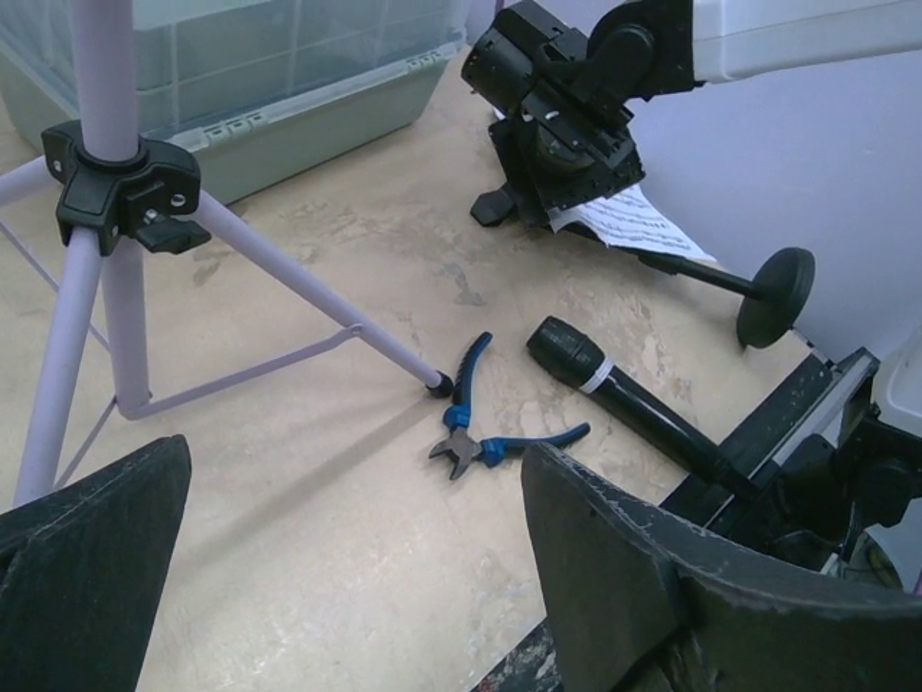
width of the round-based stand at pixel (770, 310)? Reply in plain English. The round-based stand at pixel (770, 310): about 5 cm.
Let me know the length of the round-based stand at pixel (770, 310). Reply in plain English. I'd guess 11 cm.
how far the round-based stand at pixel (770, 310) from the black microphone at pixel (566, 352)
Reply in plain English. approx 26 cm
Between the round-based stand at pixel (770, 310) and the black microphone, what's closest to the camera? Reply in plain English. The black microphone is nearer the lens.
